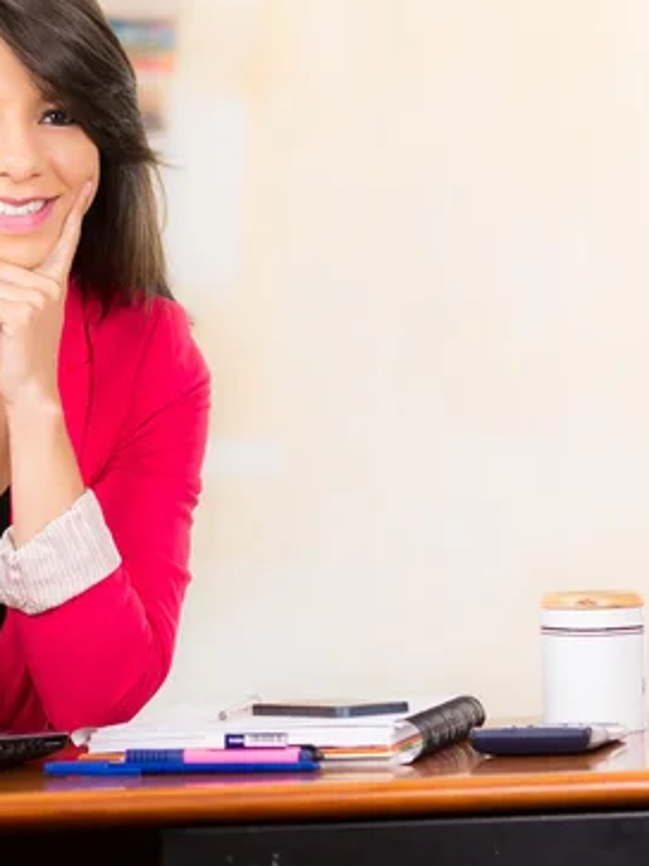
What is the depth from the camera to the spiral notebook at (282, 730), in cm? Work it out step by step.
Edge pixels: (81, 743), (476, 728)
True size parallel to the image plane ≈ 30.0 cm
Apparent size = √((476 - 81)² + (743 - 728)²) = 395 px
Focal length ≈ 3570 px
Depth = focal length · true size / apparent size = 3570 · 30.0 / 395 = 271.1 cm
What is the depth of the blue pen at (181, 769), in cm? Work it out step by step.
Edge pixels: (42, 767), (321, 767)
True size parallel to the image plane ≈ 20.7 cm
Apparent size = 321 - 42 = 279 px
Depth = focal length · true size / apparent size = 3570 · 20.7 / 279 = 264.9 cm
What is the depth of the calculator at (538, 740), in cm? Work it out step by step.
Edge pixels: (468, 739), (624, 739)
True size parallel to the image plane ≈ 11.9 cm
Apparent size = 624 - 468 = 156 px
Depth = focal length · true size / apparent size = 3570 · 11.9 / 156 = 272.3 cm
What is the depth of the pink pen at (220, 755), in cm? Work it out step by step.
Edge pixels: (123, 758), (318, 753)
True size parallel to the image plane ≈ 14.4 cm
Apparent size = √((318 - 123)² + (758 - 753)²) = 195 px
Depth = focal length · true size / apparent size = 3570 · 14.4 / 195 = 263.6 cm
